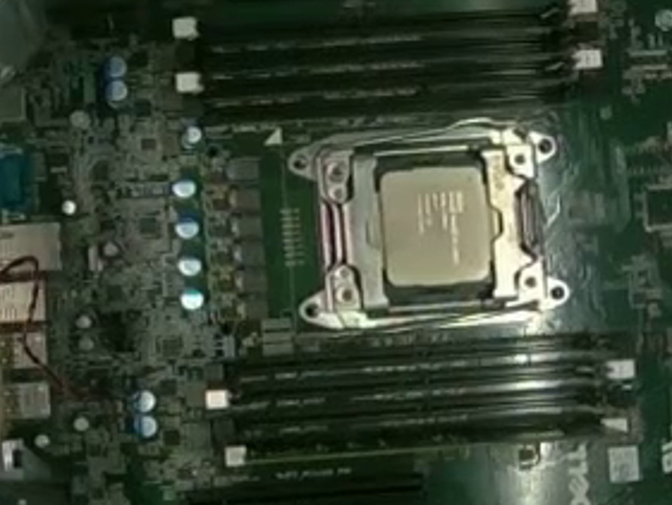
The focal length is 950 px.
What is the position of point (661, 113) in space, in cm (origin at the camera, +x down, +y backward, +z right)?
(-5.3, -39.1, 12.3)

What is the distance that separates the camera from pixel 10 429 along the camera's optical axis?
32.4 centimetres

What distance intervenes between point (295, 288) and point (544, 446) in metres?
0.11

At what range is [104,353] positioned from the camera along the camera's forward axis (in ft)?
1.13

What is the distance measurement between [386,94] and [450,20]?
0.04 metres

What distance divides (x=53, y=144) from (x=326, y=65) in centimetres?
10.8

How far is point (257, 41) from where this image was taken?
0.36 meters

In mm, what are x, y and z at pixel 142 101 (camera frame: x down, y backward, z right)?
(-57, -352, -73)

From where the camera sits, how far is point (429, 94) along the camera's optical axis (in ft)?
1.22

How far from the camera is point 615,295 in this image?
384 millimetres

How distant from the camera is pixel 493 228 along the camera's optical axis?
1.217 ft

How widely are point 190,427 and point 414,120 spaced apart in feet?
0.47

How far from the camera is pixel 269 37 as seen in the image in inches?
14.22

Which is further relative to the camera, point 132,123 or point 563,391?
point 563,391

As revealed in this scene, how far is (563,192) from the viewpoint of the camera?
38.2cm

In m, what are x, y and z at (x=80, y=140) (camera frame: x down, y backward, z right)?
(-0.042, -0.348, -0.096)

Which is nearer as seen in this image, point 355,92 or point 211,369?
point 211,369

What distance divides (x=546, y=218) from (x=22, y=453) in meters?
0.21

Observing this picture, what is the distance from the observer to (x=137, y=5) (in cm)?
35.2

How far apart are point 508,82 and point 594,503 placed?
0.535 feet
